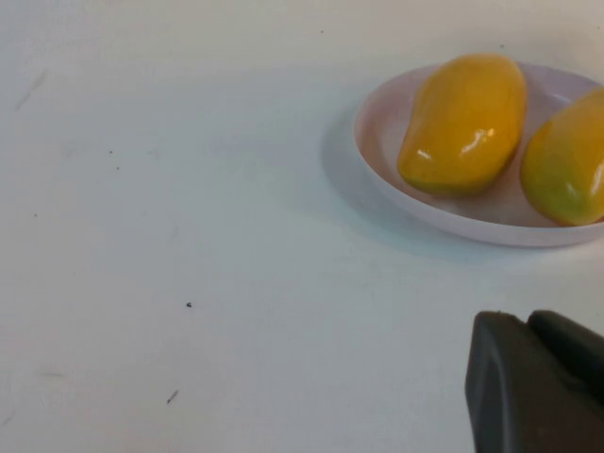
- Report the depth value at the spot at pixel (593,107).
- About 29.5cm
- Estimate how far from the lens the spot at pixel (167,232) is.
- About 32.7cm
- The spot at pixel (327,178) from the spot at pixel (593,107), distance?
- About 15.0cm
- Report the depth value at the spot at pixel (494,65).
- About 32.8cm
- Depth estimate for the spot at pixel (310,403), please.
- About 24.3cm
